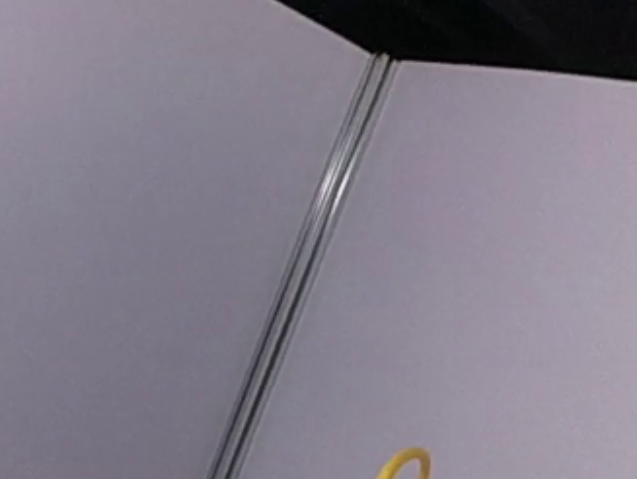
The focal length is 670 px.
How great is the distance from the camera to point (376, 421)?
0.743 m

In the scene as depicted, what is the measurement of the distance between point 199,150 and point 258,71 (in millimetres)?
128

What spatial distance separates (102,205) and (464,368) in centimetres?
45.5

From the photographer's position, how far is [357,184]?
2.922 feet

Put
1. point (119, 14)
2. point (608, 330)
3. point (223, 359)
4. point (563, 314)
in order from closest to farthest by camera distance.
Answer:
point (608, 330) < point (563, 314) < point (119, 14) < point (223, 359)

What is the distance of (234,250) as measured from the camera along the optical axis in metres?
0.872

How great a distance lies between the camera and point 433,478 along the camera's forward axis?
656mm

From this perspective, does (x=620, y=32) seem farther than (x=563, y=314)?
Yes

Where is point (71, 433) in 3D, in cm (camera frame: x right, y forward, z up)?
(-32.5, 80.3, -25.0)

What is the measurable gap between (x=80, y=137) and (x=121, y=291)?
19.7cm

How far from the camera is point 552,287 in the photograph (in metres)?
0.609

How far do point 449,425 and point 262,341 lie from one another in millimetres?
342

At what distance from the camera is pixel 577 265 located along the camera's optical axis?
0.592 meters

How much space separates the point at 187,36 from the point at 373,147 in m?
0.286

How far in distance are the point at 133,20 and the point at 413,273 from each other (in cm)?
44.2

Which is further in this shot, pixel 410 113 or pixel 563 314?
pixel 410 113

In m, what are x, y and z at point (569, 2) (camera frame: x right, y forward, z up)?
(1.109, 2.691, 1.063)

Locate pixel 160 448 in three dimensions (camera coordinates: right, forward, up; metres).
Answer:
(-0.222, 0.881, -0.291)

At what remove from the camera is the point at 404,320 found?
0.754 meters

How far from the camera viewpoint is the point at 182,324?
0.856 meters

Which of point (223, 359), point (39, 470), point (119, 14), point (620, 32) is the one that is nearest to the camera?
point (119, 14)

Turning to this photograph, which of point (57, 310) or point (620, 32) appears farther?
point (620, 32)

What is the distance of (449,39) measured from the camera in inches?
131.10
